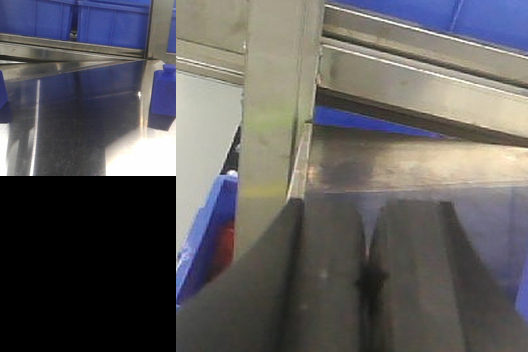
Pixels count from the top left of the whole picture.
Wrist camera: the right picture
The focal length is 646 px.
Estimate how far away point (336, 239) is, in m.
0.10
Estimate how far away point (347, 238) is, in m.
0.10
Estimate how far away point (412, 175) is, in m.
0.51
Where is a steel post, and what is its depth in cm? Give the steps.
Pixel: (285, 4)
Opposite edges: (248, 29), (321, 35)
Span in the image = √((321 - 248)² + (35 - 29)²) = 73 px
True span ≈ 6.1 cm
Depth = focal length · true span / span in the image = 646 · 6.1 / 73 = 54.0 cm
